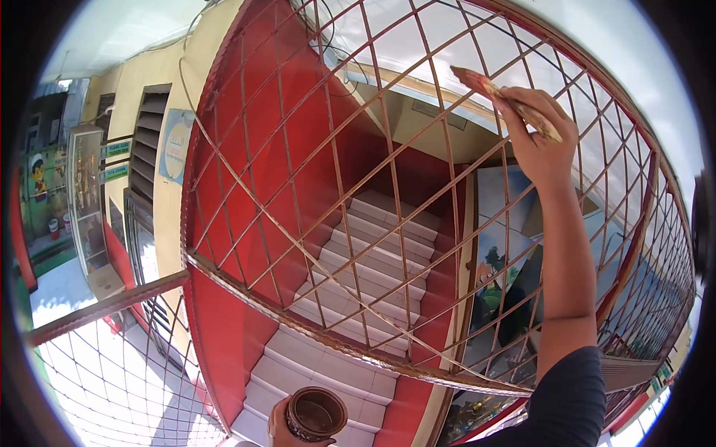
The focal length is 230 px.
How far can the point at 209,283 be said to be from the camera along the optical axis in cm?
94.1

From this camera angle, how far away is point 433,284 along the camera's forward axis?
9.308ft

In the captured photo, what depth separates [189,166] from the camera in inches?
20.22

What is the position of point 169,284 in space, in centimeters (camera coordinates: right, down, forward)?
(-56.7, 16.8, 49.6)

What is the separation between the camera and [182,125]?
53.3cm

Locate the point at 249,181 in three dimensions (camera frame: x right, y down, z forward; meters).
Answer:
(-0.264, -0.112, 0.500)

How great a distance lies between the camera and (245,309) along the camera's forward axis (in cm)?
121.4

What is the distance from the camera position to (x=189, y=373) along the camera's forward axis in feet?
3.39

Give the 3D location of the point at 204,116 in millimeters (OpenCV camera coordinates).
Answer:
(-435, -313, 479)

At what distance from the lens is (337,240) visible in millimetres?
3091

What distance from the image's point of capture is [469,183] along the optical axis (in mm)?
2539

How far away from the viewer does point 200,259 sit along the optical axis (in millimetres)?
599
